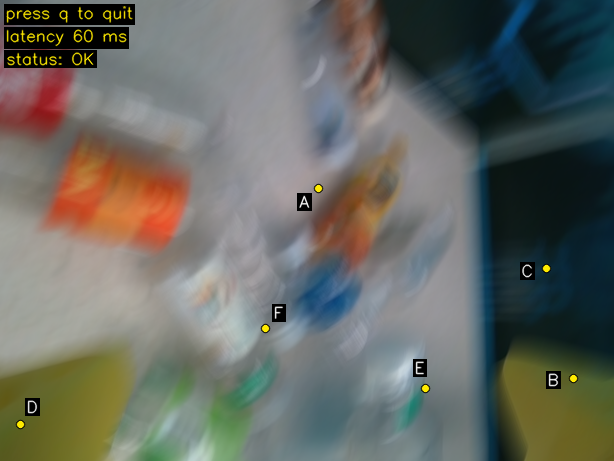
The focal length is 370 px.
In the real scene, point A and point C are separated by 0.539 m, point to point.
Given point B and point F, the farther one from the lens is point F.
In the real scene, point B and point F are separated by 0.326 m, point to point.
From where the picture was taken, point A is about 0.458 m away.
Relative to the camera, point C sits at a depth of 0.721 m.
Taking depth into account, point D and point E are 0.592 m apart.
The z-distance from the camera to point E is 0.565 m.
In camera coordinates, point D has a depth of 0.061 m.
